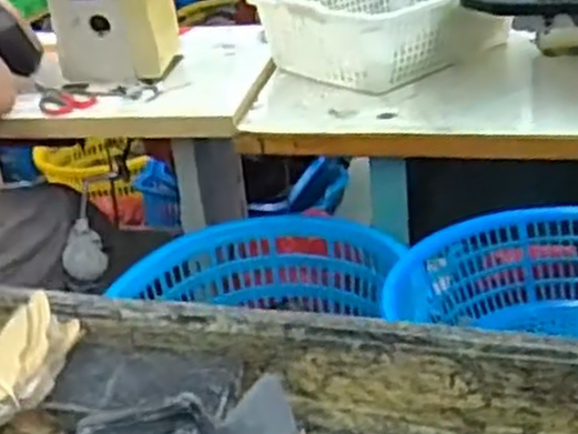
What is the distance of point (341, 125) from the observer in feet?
4.386

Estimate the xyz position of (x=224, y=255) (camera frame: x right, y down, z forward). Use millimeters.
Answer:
(-113, 67, 1442)

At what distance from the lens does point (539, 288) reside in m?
1.228

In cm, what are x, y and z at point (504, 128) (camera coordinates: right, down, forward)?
(32.3, -13.4, 125.8)

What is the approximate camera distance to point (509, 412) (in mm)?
679

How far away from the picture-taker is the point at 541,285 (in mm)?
1234

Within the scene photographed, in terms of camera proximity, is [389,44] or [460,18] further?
[460,18]

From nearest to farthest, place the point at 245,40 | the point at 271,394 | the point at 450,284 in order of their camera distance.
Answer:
1. the point at 271,394
2. the point at 450,284
3. the point at 245,40

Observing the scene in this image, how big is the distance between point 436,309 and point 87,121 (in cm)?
65.2

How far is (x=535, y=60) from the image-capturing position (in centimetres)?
147.4

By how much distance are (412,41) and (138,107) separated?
1.566ft

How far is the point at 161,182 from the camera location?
2.055 m

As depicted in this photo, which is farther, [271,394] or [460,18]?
[460,18]

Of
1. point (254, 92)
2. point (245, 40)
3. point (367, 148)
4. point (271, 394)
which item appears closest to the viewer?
point (271, 394)

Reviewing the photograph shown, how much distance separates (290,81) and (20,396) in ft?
3.161

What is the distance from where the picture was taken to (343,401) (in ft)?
2.351

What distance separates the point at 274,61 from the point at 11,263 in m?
0.610

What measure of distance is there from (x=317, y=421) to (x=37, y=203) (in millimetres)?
978

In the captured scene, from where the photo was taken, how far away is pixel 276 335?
2.296 feet

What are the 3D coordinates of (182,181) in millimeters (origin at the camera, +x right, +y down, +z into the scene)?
(-199, -66, 1539)

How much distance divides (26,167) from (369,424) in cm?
207.9

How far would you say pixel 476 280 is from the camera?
3.995ft

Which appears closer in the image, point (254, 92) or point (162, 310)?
point (162, 310)
